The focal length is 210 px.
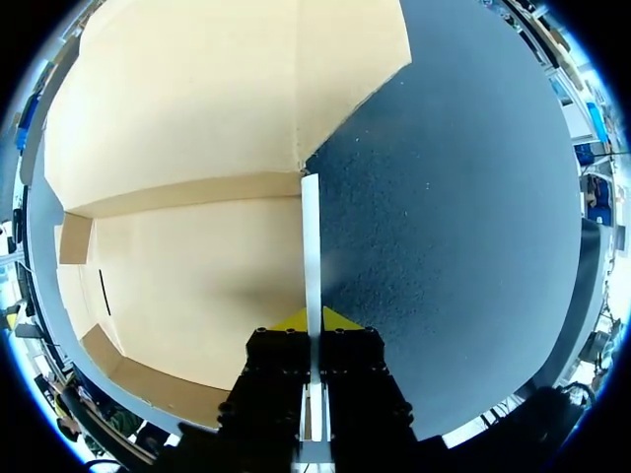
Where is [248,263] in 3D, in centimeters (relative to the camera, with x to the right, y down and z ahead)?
(-3.7, 1.4, 10.7)

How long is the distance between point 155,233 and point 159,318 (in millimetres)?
60

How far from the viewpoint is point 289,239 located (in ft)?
0.349

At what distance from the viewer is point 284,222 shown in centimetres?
10.5

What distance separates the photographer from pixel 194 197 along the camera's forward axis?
10.2 centimetres

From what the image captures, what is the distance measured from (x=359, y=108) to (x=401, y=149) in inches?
1.31

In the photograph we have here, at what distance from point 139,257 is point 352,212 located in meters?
0.141

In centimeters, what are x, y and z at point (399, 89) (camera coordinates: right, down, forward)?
(5.1, -9.3, 9.8)

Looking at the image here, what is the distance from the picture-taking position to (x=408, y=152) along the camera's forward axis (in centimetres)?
10.3

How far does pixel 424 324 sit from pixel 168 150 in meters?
0.198

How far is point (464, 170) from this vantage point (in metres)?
0.104

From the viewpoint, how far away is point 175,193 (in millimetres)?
101

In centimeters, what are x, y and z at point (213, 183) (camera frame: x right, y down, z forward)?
(-5.7, -2.9, 10.1)

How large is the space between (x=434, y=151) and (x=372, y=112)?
0.142 feet

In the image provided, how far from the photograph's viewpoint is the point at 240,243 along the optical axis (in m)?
0.106

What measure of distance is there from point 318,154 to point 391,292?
0.280ft

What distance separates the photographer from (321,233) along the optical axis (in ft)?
0.347

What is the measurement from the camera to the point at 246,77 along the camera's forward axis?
95mm
